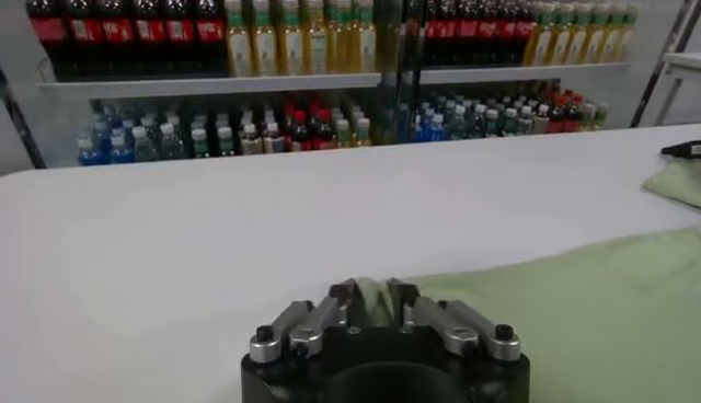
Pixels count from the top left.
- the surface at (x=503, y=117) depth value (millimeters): 1318
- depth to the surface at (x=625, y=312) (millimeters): 243
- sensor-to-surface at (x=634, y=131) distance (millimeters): 520
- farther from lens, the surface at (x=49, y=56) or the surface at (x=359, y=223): surface at (x=49, y=56)
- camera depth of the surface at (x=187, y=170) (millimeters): 374
